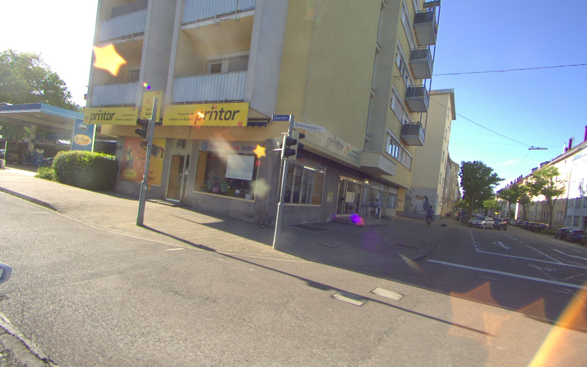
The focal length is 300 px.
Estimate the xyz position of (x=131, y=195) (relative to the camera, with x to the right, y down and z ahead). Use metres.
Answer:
(-8.24, 0.17, 15.26)

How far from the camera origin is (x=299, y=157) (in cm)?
1293

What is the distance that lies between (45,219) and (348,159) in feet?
38.6

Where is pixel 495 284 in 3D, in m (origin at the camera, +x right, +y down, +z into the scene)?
(4.95, 2.20, 7.44)

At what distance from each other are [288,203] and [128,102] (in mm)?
8186

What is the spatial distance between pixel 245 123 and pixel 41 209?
6.62 meters

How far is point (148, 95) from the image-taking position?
485 inches

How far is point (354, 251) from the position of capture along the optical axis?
31.2ft

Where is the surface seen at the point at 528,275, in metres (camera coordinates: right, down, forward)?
(7.16, 2.45, 9.22)

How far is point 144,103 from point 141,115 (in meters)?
0.48

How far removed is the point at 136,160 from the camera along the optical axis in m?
15.2

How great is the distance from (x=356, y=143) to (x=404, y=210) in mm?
25851

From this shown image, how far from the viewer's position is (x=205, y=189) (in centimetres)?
1325

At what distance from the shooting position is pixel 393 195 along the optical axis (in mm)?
33192

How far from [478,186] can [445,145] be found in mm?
11028

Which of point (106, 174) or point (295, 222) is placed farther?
point (106, 174)

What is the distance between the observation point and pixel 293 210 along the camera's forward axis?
42.5 feet

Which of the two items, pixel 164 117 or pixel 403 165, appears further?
pixel 403 165

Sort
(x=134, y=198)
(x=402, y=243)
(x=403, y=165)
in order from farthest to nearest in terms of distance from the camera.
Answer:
1. (x=403, y=165)
2. (x=134, y=198)
3. (x=402, y=243)

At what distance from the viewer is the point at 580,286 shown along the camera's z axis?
26.9ft

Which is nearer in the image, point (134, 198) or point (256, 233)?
point (256, 233)

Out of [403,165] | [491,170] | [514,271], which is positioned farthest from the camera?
[491,170]

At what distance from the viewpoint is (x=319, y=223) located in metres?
15.5
